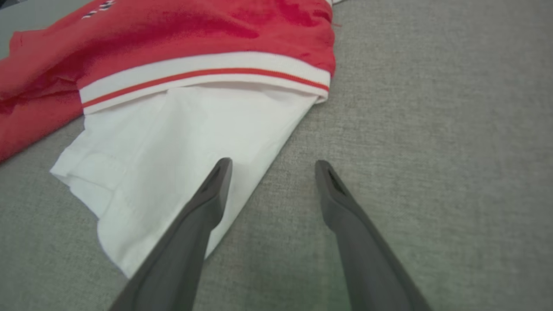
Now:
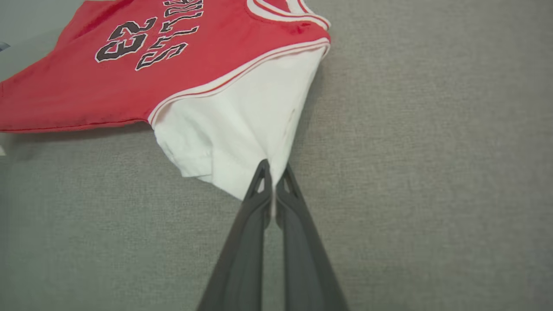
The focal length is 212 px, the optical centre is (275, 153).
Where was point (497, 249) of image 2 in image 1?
out of view
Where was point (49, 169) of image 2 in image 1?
out of view
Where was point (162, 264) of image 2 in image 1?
out of view
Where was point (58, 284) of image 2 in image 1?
out of view
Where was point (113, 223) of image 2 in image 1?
out of view
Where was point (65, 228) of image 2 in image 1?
out of view
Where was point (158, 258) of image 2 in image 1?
out of view
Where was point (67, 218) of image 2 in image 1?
out of view
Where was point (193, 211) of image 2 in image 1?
out of view
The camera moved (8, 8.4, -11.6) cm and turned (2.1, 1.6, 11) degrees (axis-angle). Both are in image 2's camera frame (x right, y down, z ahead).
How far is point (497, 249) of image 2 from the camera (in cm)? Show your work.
In image 1: out of view, so can't triangulate
Depth ≈ 13.7 cm
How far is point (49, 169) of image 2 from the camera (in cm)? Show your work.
In image 1: out of view, so can't triangulate
Depth ≈ 23.0 cm
